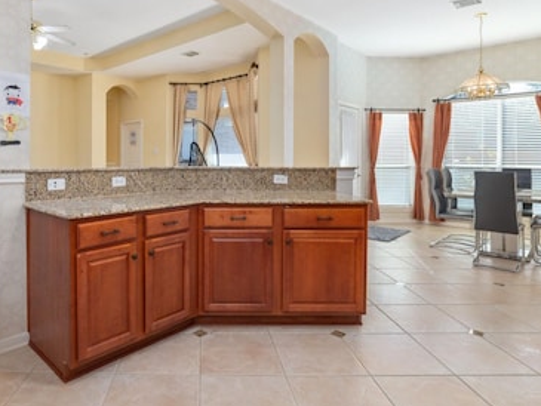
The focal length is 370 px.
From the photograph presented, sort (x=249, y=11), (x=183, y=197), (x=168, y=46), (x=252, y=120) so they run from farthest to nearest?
(x=252, y=120), (x=168, y=46), (x=249, y=11), (x=183, y=197)

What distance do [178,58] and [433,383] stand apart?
5303mm

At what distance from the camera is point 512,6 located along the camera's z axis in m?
4.70

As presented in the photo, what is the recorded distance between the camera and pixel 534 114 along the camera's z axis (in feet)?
21.0

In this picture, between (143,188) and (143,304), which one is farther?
(143,188)

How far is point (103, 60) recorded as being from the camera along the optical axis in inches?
245

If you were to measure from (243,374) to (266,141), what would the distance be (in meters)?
3.61

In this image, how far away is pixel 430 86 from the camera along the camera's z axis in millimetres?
6875

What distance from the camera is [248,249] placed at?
261cm

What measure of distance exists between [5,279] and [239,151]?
5038 millimetres

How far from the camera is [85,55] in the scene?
5996 millimetres

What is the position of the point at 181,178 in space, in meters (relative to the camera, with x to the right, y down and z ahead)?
(-0.75, -0.21, 2.94)

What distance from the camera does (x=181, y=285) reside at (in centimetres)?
243

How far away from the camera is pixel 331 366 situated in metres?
2.31

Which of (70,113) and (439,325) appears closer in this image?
(439,325)

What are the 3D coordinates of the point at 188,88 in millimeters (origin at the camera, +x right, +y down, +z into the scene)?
(-1607, -2236, 6771)

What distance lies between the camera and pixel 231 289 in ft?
8.62

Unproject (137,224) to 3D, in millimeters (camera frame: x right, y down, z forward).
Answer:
(-795, 123, 2080)

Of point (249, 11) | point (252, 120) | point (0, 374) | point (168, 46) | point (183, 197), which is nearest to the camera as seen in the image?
point (0, 374)

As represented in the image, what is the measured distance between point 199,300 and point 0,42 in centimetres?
205

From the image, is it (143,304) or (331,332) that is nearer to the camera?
(143,304)

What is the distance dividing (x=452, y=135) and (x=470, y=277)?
351 centimetres

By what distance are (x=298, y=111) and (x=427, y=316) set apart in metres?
3.04
